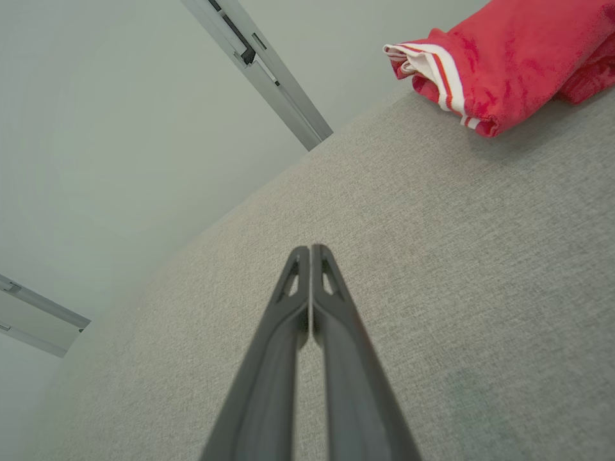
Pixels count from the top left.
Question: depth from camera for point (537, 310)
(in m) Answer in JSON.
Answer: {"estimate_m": 0.145}

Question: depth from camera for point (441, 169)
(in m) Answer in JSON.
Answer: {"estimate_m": 0.234}

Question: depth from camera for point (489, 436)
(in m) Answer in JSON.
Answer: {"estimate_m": 0.130}

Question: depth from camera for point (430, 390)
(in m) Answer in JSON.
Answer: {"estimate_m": 0.153}

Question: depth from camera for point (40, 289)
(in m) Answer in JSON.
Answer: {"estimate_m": 0.963}

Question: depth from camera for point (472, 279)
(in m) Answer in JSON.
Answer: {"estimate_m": 0.171}

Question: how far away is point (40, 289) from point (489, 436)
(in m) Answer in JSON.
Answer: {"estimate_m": 1.251}

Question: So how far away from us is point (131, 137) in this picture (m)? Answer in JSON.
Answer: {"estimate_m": 0.693}

